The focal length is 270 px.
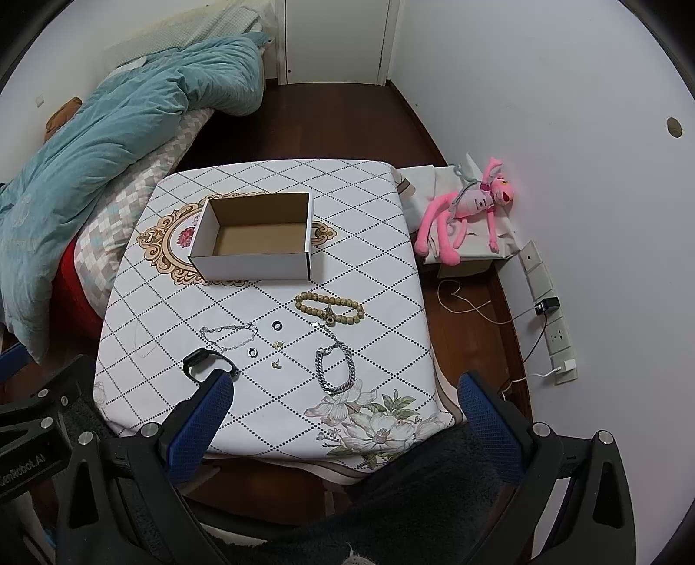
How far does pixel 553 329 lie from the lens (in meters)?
0.594

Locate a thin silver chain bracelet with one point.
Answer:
(229, 337)

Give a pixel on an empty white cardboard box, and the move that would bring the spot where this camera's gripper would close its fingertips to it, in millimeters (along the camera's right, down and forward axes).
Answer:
[256, 237], offset (-153, -135, 304)

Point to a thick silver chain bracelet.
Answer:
(335,367)

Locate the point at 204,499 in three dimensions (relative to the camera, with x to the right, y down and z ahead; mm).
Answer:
(-422, 612, 541)

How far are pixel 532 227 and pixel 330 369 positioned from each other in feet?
2.401

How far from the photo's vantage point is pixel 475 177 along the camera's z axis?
0.803 meters

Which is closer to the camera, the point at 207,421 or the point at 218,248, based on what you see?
the point at 207,421

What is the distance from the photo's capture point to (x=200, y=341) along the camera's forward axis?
34.8cm

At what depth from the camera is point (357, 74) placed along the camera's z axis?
5.582 feet

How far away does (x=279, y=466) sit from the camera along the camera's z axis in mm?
621

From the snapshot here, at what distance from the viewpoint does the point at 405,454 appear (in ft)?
1.026

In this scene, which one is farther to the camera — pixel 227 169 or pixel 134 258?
pixel 227 169

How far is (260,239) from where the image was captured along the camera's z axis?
1.416 feet

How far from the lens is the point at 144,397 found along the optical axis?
0.298 meters

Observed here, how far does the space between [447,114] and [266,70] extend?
5.264 feet

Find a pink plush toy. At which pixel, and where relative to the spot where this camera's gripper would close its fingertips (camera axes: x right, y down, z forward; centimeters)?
[469, 209], offset (41.2, -32.2, 66.4)

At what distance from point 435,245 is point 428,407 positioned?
53.7 centimetres

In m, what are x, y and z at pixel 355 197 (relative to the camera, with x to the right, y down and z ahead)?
(0.018, -0.189, 0.493)

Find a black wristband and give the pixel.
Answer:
(210,365)

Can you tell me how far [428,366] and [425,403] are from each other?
0.173 feet

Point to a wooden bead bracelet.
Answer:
(329,307)

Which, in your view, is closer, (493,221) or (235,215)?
(235,215)
